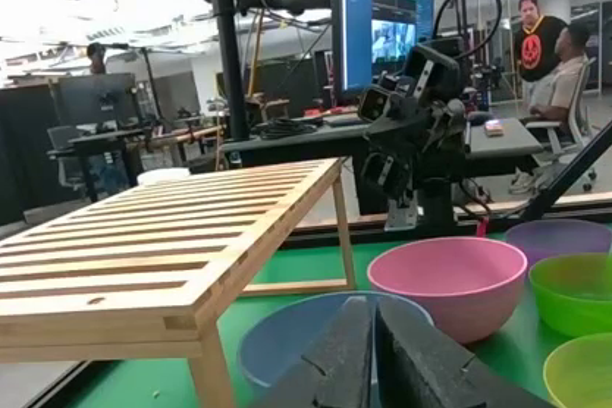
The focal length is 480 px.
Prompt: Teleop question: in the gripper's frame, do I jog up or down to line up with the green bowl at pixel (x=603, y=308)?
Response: Down

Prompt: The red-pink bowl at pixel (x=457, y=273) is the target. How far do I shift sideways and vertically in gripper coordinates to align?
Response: Right by 13.1 cm / down by 16.7 cm

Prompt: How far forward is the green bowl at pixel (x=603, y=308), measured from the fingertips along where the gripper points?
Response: 25.7 cm

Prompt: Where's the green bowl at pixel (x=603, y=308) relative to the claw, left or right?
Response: Right

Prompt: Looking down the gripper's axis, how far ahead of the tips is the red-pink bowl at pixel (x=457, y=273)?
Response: 38.6 cm

